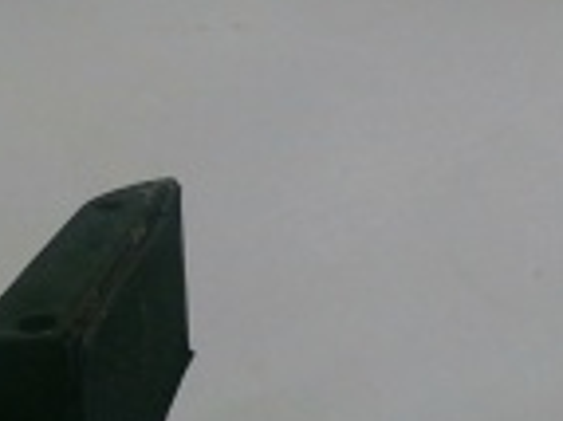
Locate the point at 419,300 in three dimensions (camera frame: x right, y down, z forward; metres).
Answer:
(0.037, 0.024, 0.224)

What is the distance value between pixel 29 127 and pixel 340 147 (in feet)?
0.331

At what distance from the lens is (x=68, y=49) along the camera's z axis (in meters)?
0.317

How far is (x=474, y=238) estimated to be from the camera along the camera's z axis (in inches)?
9.47

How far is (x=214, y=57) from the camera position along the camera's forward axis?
0.311 m

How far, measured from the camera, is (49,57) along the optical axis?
0.313 meters

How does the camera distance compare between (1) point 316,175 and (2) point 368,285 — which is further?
(1) point 316,175

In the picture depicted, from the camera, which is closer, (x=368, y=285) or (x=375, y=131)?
(x=368, y=285)

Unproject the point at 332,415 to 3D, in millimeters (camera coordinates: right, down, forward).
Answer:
(12, 48, 199)

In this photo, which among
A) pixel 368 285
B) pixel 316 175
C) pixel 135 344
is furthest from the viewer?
pixel 316 175

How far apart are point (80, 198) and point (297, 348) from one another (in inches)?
3.35

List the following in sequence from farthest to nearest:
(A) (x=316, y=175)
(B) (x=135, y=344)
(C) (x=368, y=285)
(A) (x=316, y=175)
(C) (x=368, y=285)
(B) (x=135, y=344)

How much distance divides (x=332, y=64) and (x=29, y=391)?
246mm

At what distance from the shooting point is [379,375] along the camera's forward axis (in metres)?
0.207

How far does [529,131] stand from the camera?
275 mm

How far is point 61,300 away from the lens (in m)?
0.077

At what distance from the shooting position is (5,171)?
0.267 meters

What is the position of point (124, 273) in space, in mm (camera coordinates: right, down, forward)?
(-15, 6, 82)

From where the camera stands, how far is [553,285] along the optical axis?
0.226 meters

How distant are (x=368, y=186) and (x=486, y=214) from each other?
3.6cm
